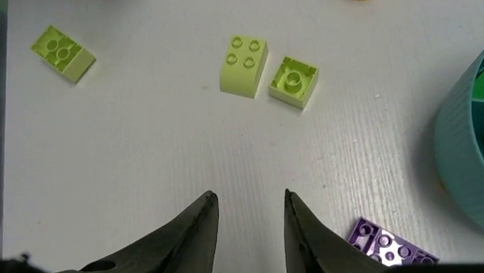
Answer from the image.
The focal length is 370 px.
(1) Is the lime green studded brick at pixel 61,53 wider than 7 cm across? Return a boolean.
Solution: False
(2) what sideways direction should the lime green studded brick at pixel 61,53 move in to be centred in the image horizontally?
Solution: Right.
